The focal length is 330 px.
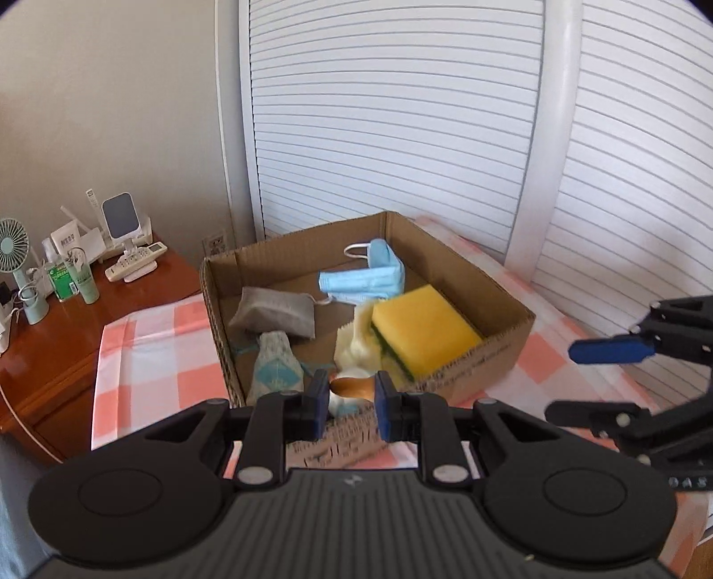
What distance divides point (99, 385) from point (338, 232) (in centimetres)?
34.6

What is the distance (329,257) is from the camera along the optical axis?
42.5 cm

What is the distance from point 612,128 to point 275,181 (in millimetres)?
788

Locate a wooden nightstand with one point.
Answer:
(67, 339)

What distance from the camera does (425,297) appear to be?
317 millimetres

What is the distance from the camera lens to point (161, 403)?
275 millimetres

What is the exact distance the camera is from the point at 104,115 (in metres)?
0.525

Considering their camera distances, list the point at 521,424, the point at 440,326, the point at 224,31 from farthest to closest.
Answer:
the point at 224,31, the point at 440,326, the point at 521,424

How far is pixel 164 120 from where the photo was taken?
656 mm

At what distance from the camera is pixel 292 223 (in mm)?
879

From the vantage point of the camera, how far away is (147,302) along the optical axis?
481mm

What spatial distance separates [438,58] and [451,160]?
17.6 cm

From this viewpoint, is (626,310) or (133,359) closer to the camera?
(133,359)

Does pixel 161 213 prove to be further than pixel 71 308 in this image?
Yes

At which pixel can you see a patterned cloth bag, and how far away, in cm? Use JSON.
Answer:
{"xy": [276, 370], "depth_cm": 26.4}

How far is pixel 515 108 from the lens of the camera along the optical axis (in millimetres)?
381

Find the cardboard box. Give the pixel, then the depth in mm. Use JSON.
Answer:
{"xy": [504, 352], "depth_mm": 260}

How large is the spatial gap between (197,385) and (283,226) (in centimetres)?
68.7

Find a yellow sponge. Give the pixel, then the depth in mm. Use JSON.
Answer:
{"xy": [424, 330], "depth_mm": 291}

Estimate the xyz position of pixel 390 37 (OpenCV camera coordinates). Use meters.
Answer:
(0.062, -0.448, 0.439)

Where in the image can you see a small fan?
(11, 250)

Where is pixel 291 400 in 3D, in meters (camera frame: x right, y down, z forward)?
(-0.020, 0.032, 0.102)

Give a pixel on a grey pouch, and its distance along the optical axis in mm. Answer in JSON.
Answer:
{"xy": [276, 312], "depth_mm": 312}
